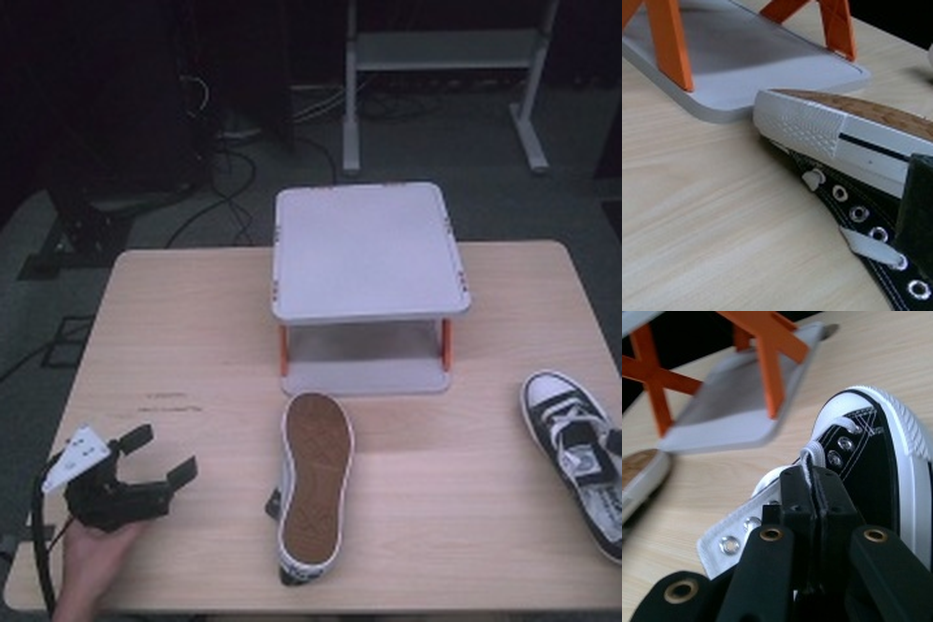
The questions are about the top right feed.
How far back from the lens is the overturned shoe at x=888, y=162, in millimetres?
210
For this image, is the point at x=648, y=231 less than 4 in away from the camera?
No
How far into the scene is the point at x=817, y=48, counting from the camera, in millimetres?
474
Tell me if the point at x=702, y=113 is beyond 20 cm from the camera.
Yes
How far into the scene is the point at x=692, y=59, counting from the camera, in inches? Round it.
14
